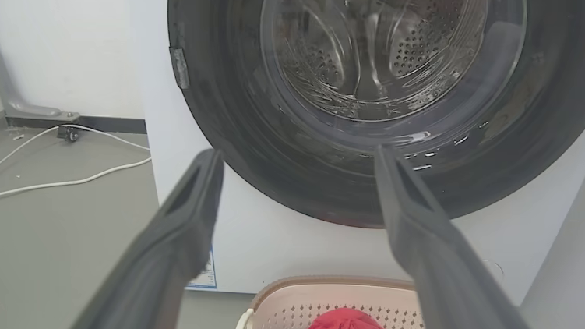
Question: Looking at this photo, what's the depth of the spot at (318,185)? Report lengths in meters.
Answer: around 0.504 meters

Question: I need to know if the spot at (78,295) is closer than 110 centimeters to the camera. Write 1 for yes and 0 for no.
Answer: 1

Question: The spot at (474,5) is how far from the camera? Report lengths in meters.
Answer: around 0.426 meters

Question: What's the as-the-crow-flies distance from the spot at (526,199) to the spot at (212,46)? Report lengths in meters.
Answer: around 0.478 meters

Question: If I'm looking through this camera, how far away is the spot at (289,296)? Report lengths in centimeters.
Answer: around 56.6 centimeters

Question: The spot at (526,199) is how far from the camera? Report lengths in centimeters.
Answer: around 53.2 centimeters

